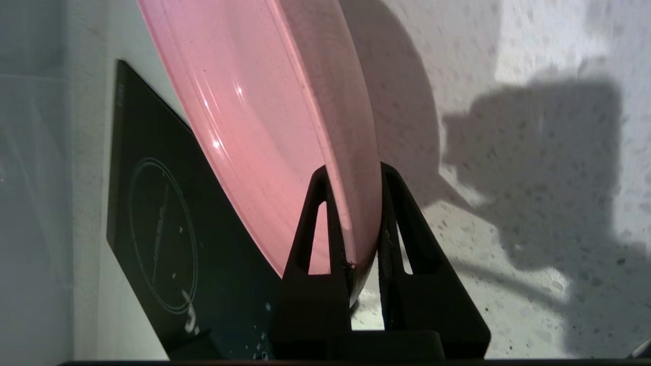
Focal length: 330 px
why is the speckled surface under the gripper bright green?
it isn't green, the speckled surface is a pale whitish grey.
How far does the camera sit from the point at [173, 228], in meters? A rough figure will do.
approximately 0.41 metres
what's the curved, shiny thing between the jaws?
it looks like a pink plate or shallow dish.
depth from camera for the point at [196, 321]
I need it in meters. A rough figure will do.
approximately 0.41 metres
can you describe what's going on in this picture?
a black gripper is holding a pink dish by its rim above a pale speckled counter, with a flat black panel on the left and shadows on the right.
Please tell me the depth of the black panel located at [168, 239] as seen from the camera. I need it in meters. A rough figure will do.
approximately 0.43 metres
Not the pixel distance, the real one: how far is the point at [216, 221] from the black panel located at [168, 239], in meters? A rough figure will do.
approximately 0.14 metres
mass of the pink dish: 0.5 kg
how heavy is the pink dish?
0.5 kg
